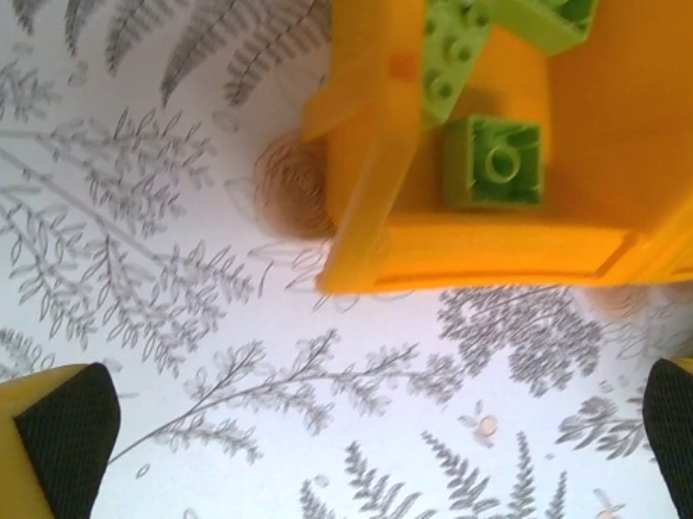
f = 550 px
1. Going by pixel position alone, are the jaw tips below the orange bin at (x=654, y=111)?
yes
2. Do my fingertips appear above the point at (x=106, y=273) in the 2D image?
no
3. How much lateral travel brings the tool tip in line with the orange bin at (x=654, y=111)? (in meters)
0.096 m right
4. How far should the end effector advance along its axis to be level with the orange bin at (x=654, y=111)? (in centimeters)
11.0 cm
